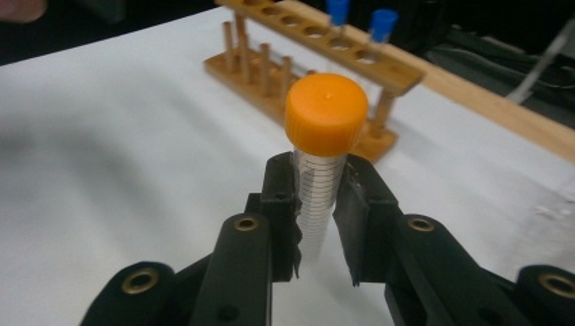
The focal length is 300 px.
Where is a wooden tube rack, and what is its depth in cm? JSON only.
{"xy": [262, 78], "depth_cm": 30.4}
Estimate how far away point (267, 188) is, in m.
0.081
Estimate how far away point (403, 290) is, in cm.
7.2
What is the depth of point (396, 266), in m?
0.074
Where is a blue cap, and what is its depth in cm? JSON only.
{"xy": [384, 16], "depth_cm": 21.9}
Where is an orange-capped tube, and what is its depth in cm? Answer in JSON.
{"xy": [326, 99], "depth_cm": 6.1}
